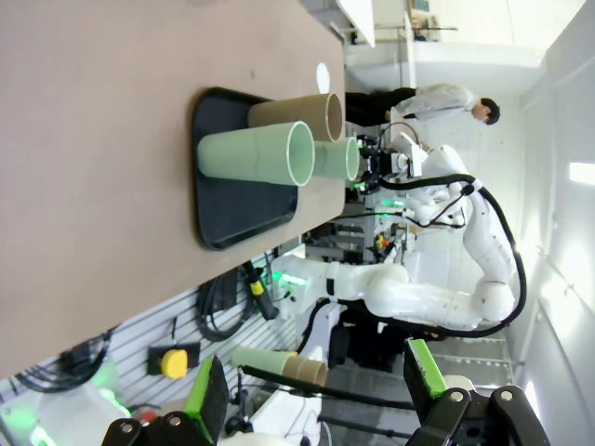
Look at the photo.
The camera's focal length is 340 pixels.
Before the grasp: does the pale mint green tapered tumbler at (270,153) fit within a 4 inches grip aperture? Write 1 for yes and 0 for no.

1

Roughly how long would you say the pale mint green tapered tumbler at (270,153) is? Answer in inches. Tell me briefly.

Probably 6.8 inches.

